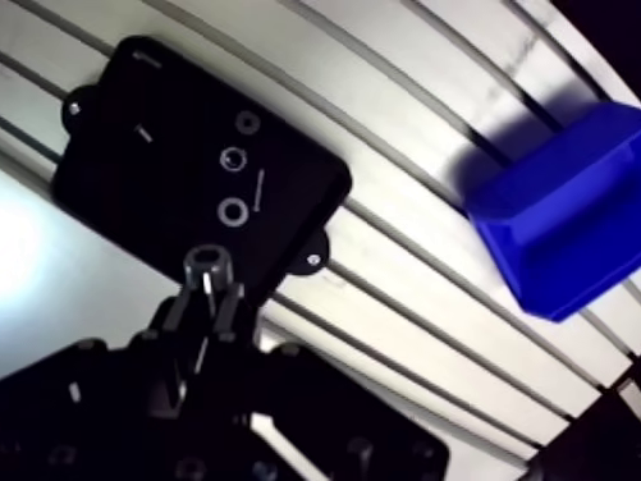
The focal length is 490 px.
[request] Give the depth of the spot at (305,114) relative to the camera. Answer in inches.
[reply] 13.8 inches.
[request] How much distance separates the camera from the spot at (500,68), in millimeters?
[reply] 335 millimeters.
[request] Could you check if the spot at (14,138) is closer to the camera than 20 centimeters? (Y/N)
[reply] N.
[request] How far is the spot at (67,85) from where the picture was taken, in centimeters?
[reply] 33.2 centimeters.
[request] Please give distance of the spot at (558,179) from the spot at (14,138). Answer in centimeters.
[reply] 42.0 centimeters.
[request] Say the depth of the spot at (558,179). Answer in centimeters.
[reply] 30.0 centimeters.
